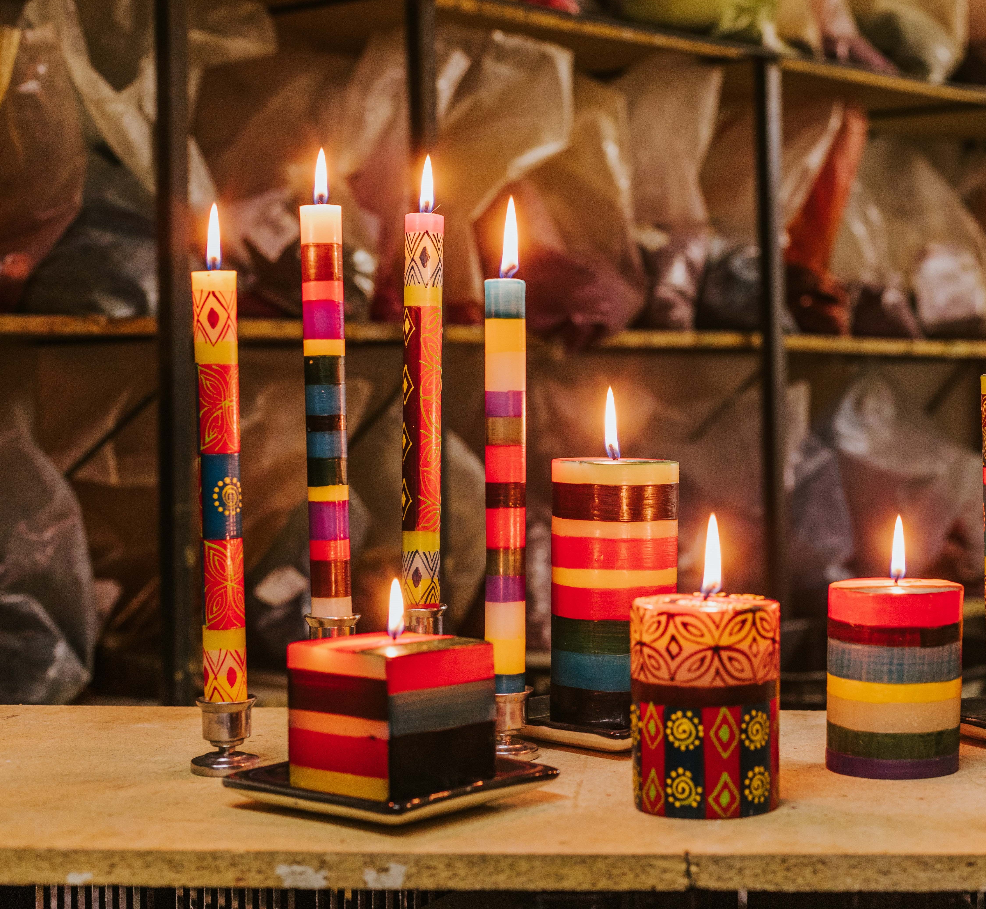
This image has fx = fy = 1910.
A grasp on the silver candle holder at pixel (225, 738) requires a jaw opening of about 4.0 cm.
The estimated width of the lit candle at pixel (219, 473) is 2.1 cm.
The length of the striped taper candle at pixel (505, 468) is about 26.5 cm.
Judging from the image, the lit candle at pixel (219, 473) is about 25.8 cm long.
The real width of the square cube candle at pixel (390, 715) is roughly 7.9 cm.
The width across the striped taper candle at pixel (505, 468) works out to 1.9 cm.
